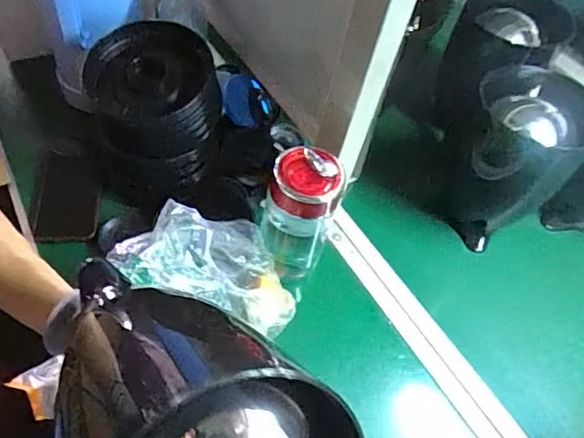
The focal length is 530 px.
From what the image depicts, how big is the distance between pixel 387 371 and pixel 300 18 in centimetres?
46.9

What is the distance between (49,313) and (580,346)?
1.923 feet

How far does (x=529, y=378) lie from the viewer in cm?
64.6

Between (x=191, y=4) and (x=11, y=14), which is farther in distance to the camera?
(x=191, y=4)

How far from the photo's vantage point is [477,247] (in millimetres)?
707

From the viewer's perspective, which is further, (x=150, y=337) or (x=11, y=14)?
(x=11, y=14)

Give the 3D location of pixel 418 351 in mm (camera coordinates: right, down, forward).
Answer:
(134, 143, 617)

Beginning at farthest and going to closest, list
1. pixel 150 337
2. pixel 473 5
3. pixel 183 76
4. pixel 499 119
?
pixel 473 5
pixel 499 119
pixel 183 76
pixel 150 337

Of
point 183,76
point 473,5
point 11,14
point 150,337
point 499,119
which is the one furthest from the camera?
point 473,5

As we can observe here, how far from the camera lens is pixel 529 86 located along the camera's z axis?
63.9cm

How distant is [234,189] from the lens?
65.1cm

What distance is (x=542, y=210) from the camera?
2.430 feet

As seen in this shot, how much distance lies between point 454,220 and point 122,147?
429 millimetres

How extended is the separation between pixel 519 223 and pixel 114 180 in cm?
50.9

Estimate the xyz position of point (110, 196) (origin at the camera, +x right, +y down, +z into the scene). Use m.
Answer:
(-0.226, -0.028, 0.627)

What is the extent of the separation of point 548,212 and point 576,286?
0.099m

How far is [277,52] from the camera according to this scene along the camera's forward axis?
0.817 metres

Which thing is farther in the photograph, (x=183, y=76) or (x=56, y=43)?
(x=56, y=43)

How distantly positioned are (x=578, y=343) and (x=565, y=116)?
0.853ft

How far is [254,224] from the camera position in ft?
1.948

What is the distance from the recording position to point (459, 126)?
0.817 meters

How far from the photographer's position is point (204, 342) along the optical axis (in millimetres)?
296

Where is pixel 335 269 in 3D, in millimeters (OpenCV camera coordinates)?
(48, 59, 647)
